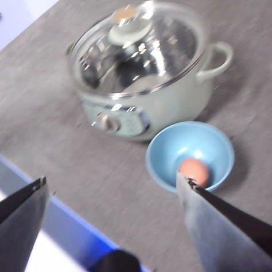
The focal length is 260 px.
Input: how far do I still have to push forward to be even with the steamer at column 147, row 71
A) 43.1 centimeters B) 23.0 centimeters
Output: A)
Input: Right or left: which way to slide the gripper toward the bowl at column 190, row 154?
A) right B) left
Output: A)
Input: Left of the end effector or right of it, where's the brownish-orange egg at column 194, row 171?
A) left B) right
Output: B)
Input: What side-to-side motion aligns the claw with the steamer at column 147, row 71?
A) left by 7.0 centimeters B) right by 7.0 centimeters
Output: B)
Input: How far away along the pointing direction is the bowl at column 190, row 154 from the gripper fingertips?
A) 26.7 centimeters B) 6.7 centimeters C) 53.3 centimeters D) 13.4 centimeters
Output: A)
